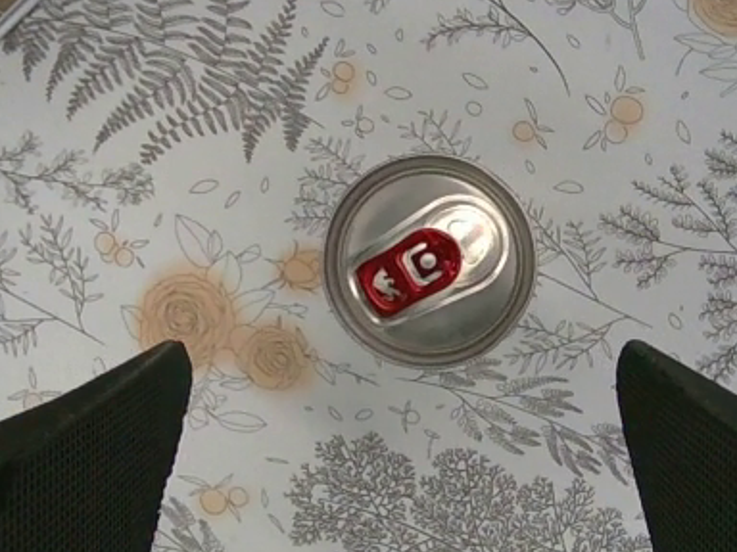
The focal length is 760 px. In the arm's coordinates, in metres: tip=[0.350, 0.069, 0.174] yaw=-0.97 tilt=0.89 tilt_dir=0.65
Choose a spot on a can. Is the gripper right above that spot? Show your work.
Can: pixel (430, 242)
Where the gripper would land: (410, 341)
Error right in the picture: about 0.006 m
Error up in the picture: about 0.024 m
Picture right, in the arm's axes = (cos(yaw), sin(yaw)) = (cos(-0.97), sin(-0.97)) = (0.565, -0.825)
Picture up, in the arm's axes = (-sin(yaw), cos(yaw)) = (0.825, 0.565)
Move = error right * picture right + error up * picture up = 0.006 * (0.565, -0.825) + 0.024 * (0.825, 0.565) = (0.023, 0.009) m
Target = tip + move = (0.350, 0.069) + (0.023, 0.009) = (0.373, 0.078) m
Distance to move = sqrt(0.023^2 + 0.009^2) = 0.025 m
Lined up (within 0.02 m)? 0.025 >= 0.02, so no
